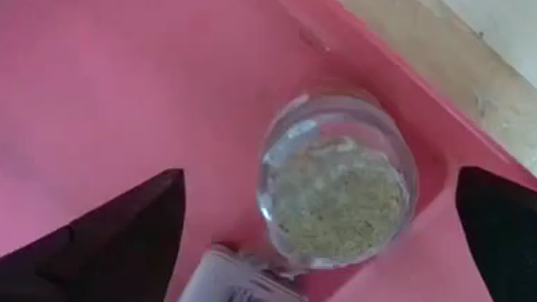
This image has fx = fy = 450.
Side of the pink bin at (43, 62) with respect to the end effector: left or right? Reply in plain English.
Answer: The answer is left.
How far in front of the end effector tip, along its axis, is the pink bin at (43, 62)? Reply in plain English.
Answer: Approximately 2.3 inches.
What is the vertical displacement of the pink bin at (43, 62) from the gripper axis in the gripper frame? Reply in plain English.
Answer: Looks like 0.6 inches up.
